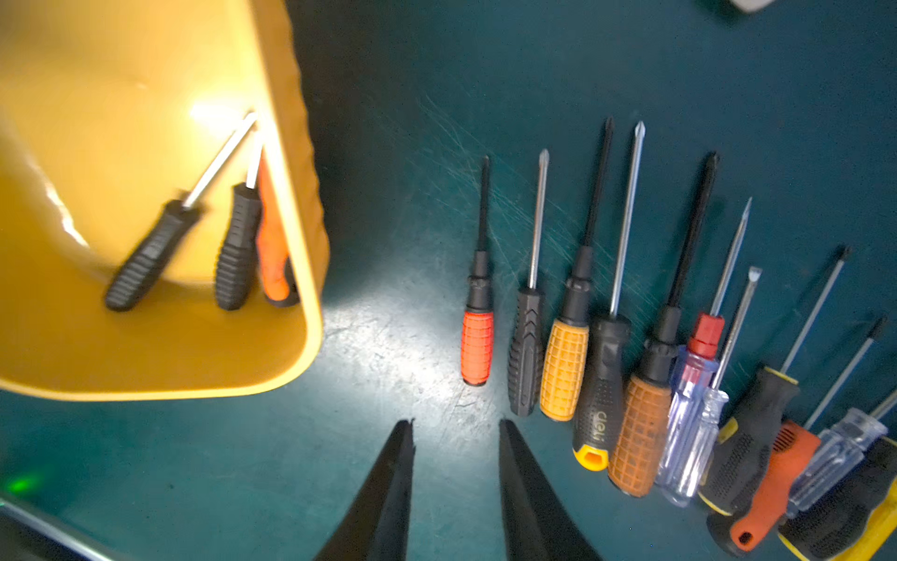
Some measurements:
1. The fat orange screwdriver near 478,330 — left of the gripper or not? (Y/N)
N
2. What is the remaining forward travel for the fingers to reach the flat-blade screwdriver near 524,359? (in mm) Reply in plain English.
The along-axis distance from the fingertips to the flat-blade screwdriver near 524,359 works out to 82 mm.
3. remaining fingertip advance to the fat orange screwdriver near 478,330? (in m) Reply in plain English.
The gripper's remaining advance to be level with the fat orange screwdriver near 478,330 is 0.084 m.
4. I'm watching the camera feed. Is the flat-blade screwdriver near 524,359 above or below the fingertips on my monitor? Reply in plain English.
In the photo, the flat-blade screwdriver near 524,359 is above the fingertips.
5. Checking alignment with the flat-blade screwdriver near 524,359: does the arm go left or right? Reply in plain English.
Relative to the end effector, the flat-blade screwdriver near 524,359 falls on the right.
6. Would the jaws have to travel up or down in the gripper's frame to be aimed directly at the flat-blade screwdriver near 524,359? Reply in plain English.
In the gripper's frame, pointing straight at the flat-blade screwdriver near 524,359 requires the gripper to move down.
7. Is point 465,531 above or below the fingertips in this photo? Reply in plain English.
In the photo, point 465,531 is below the fingertips.
